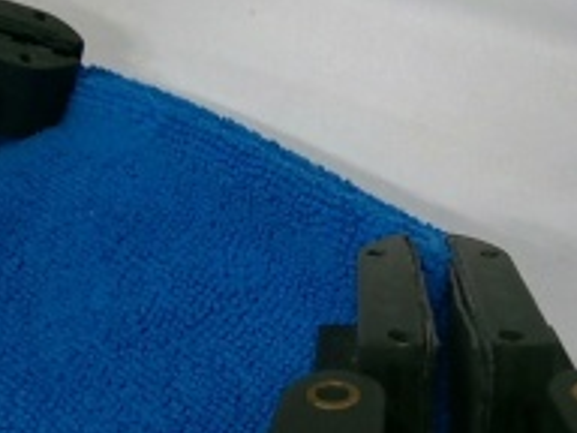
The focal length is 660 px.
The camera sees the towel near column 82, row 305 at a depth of 12.5 centimetres.
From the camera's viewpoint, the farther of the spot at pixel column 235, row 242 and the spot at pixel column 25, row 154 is the spot at pixel column 25, row 154.
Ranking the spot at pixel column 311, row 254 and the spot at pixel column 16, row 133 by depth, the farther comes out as the spot at pixel column 16, row 133.
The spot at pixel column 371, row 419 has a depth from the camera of 6.3 centimetres.
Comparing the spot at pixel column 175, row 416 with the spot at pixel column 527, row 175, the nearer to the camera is the spot at pixel column 175, row 416.
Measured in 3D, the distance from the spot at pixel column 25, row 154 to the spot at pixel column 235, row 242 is 7.3 centimetres.
